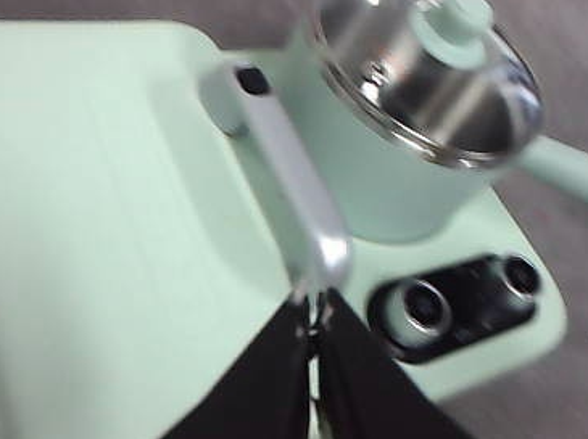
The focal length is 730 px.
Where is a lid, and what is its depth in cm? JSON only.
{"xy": [409, 49], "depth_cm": 41.7}
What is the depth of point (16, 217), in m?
0.318
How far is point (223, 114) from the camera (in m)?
0.391
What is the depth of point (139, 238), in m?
0.336
